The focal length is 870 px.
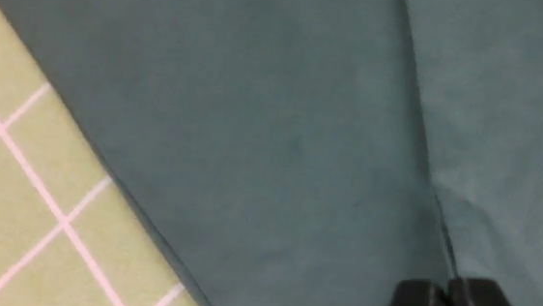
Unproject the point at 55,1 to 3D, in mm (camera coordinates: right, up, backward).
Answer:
(-86, 62, -374)

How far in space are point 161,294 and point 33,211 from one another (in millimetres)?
67

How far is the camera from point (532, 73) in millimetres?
266

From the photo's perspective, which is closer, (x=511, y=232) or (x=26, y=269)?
(x=511, y=232)

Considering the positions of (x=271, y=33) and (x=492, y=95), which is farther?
(x=271, y=33)

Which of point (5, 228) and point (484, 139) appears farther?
point (5, 228)

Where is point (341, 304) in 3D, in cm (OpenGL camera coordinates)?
(2.2, -4.7, -27.2)

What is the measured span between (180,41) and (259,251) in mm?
92

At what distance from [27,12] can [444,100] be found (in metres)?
0.19

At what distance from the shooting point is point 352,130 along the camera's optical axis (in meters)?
0.29

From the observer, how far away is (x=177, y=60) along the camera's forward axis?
13.19 inches

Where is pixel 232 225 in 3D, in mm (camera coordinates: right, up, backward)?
(-13, -24, -300)

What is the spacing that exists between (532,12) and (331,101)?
7.4cm

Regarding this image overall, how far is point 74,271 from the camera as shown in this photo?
1.069 ft

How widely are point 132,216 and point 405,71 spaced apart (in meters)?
0.11

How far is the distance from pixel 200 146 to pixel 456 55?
9.7cm

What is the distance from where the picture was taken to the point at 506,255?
9.89 inches

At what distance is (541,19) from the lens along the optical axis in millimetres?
270

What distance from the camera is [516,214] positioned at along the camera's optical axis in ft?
0.83

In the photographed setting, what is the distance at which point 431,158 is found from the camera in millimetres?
272

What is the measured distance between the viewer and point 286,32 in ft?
1.04
